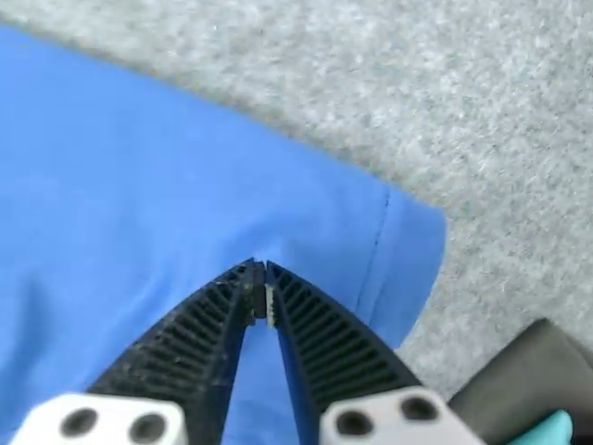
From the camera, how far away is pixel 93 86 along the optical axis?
137mm

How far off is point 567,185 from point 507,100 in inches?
1.68

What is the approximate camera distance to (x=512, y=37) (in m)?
0.15

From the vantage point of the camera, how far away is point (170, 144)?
0.14 meters

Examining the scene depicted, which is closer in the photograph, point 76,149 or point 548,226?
point 76,149

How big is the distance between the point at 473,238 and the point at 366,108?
0.07 m

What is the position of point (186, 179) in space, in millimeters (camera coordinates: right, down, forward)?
(-36, -13, 143)

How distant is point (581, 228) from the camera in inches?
6.61

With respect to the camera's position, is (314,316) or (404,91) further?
(404,91)

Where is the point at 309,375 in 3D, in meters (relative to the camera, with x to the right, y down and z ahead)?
(0.004, 0.033, 0.089)

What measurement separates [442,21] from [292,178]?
0.07m

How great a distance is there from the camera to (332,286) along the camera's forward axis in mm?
155

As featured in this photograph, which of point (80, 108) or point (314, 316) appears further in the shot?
point (80, 108)

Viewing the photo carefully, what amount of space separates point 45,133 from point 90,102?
19mm

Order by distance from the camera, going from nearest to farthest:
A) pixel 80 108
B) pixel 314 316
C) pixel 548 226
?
1. pixel 314 316
2. pixel 80 108
3. pixel 548 226

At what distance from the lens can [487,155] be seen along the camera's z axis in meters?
0.16

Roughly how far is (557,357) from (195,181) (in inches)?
6.18

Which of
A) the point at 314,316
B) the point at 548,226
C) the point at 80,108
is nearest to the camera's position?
the point at 314,316

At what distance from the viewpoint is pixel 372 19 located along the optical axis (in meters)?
0.14

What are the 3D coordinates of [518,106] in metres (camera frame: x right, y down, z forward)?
(0.082, -0.040, 0.153)

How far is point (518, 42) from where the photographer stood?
14.7 cm

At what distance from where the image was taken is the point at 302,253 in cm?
15.1

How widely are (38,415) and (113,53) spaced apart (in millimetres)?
114
